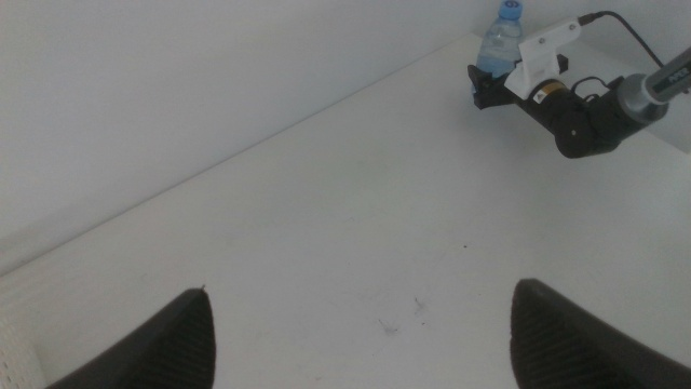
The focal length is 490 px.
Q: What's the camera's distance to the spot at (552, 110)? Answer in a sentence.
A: From where the picture was taken, the spot at (552, 110) is about 60.5 cm away.
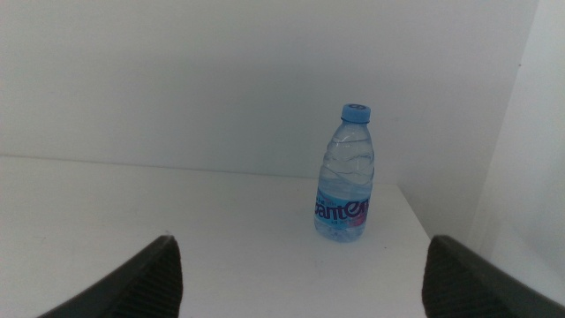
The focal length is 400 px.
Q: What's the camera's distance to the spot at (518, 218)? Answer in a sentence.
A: From where the picture was taken, the spot at (518, 218) is about 54.7 cm away.
